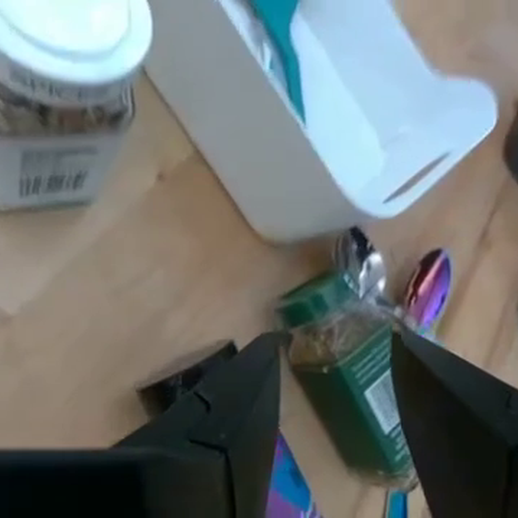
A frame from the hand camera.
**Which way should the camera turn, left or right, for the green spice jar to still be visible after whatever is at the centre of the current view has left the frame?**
right

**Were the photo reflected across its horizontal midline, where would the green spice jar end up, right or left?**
right

